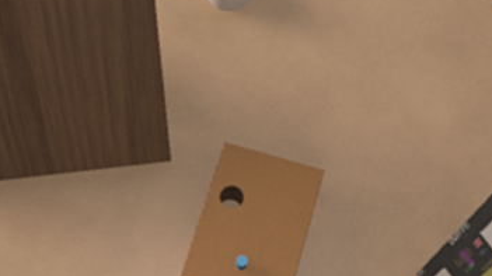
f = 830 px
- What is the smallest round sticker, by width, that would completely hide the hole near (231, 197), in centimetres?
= 1.5
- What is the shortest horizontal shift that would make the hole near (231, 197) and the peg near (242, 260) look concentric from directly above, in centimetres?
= 4.3
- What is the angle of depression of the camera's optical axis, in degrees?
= 65
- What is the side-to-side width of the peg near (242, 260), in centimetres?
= 0.6
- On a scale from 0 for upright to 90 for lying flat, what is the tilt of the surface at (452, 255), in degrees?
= 0
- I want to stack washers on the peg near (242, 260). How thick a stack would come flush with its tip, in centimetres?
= 1.0
